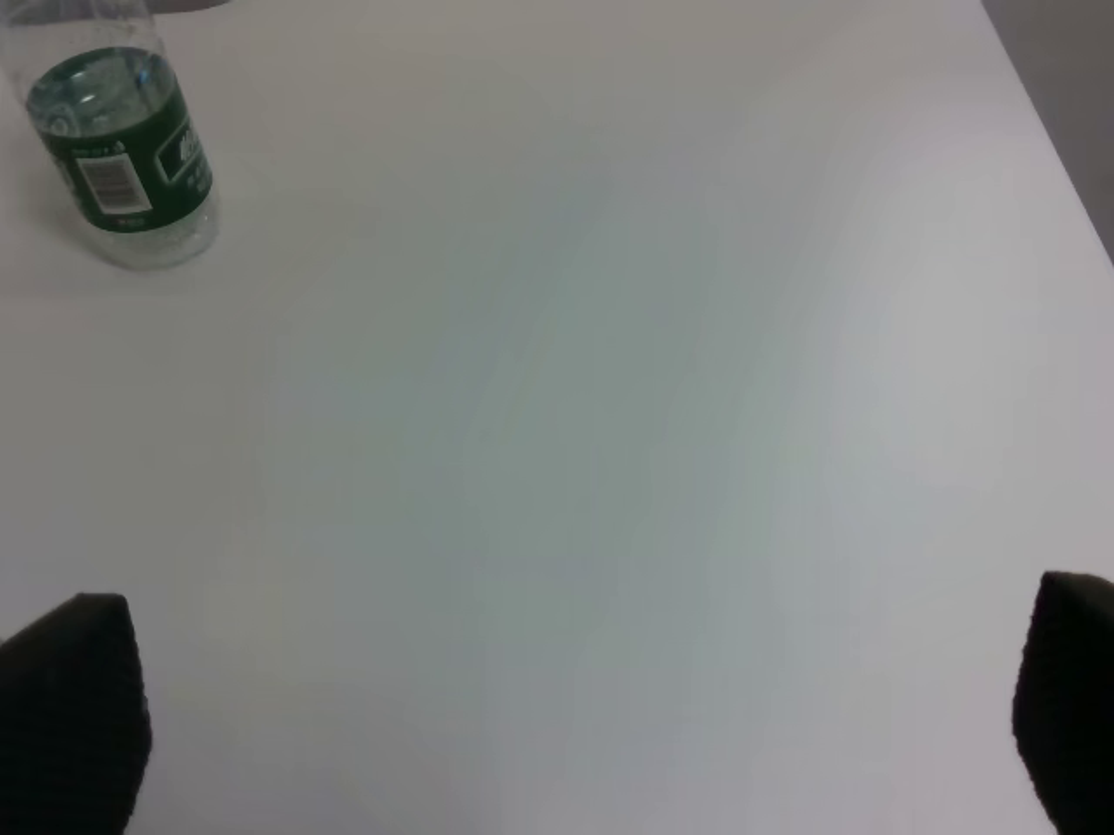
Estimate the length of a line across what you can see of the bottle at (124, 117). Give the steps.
Actual size ≈ 5.4 cm
Edge pixels: (47, 149), (181, 94)
Apparent size = √((181 − 47)² + (149 − 94)²) = 145 px
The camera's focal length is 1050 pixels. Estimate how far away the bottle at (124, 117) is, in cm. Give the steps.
Distance = focal length × actual size ÷ apparent size = 1050 × 5.4 ÷ 145 = 39.1 cm
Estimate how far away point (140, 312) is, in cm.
43.6
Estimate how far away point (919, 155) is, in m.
0.483
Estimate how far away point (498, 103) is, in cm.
51.6
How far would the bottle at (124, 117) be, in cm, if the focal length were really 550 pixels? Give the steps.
Distance = focal length × actual size ÷ apparent size = 550 × 5.4 ÷ 145 = 20.5 cm
